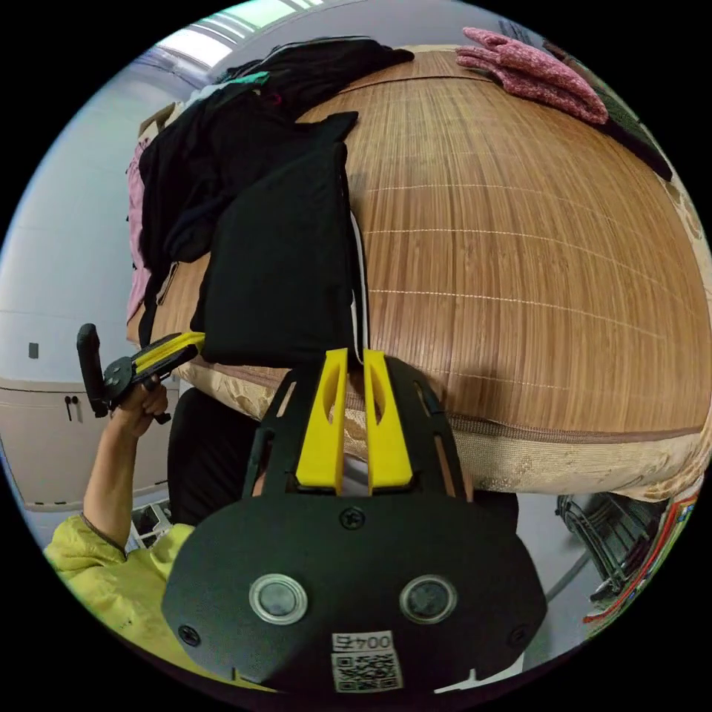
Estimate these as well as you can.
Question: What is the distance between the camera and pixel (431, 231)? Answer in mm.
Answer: About 147 mm.

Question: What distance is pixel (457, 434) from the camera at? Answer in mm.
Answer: About 132 mm.

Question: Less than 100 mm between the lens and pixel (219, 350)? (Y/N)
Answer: N.

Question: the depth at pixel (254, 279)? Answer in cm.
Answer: About 17.9 cm.

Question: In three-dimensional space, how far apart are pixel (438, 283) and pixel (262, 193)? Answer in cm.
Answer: About 21.5 cm.

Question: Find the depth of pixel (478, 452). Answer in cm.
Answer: About 12.5 cm.

